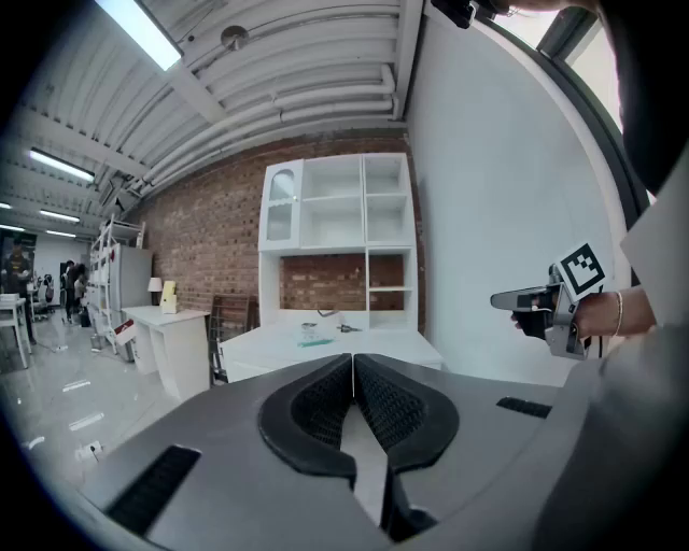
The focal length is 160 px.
distance camera the spot at pixel (396, 323)
Answer in meters. Answer in JSON.

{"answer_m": 1.08}

what depth is the spot at pixel (250, 358) at
Answer in meters. Answer in JSON.

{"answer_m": 0.62}

Give me the depth of the spot at pixel (370, 277). Answer in meters. Answer in JSON.

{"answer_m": 1.26}

The spot at pixel (331, 237) nearer to the lens than the spot at pixel (253, 341)? Answer in JSON.

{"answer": false}

How far does the camera sit from the spot at pixel (253, 246) in meters? Answer in JSON.

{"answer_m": 1.36}

Find the depth of the spot at pixel (417, 135). Answer in meters. Answer in JSON.

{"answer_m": 1.08}

